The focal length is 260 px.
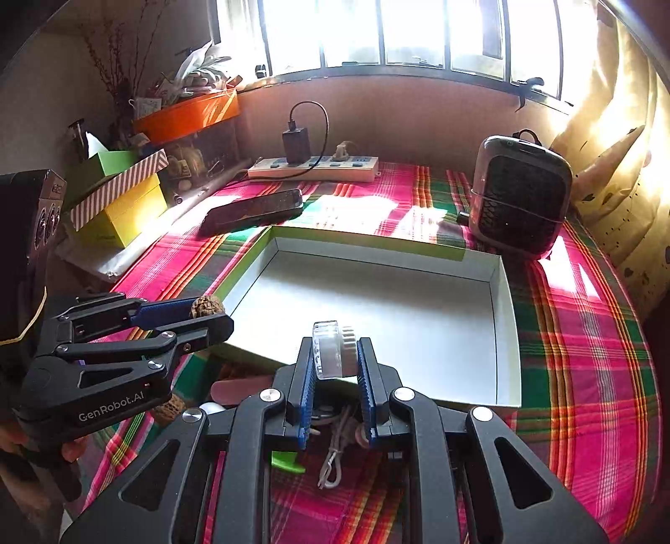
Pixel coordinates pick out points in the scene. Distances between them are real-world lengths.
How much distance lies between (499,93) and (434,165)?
0.24 m

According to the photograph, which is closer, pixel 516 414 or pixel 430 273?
pixel 516 414

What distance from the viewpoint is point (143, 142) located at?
0.43 meters

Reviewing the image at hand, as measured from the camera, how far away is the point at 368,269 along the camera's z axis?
258mm

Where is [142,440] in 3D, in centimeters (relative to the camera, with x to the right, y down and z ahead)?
(-16.0, 13.5, 14.0)

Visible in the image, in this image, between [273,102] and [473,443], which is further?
[273,102]

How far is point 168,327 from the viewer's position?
0.394ft

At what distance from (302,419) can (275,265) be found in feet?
0.73

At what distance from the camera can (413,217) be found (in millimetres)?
325

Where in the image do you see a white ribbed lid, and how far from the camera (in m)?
(333,347), 0.104 m

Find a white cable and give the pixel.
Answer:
(335,456)

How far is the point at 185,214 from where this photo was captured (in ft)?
1.42

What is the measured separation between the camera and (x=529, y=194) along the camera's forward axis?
0.656 ft

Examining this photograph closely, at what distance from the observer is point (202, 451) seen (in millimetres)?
54

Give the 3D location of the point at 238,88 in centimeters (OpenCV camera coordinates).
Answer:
(-24.0, -48.7, 48.5)

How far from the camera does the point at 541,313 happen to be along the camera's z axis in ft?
0.64

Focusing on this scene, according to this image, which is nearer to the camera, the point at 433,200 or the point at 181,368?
the point at 181,368

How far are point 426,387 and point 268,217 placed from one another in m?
0.29

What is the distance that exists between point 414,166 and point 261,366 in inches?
18.76
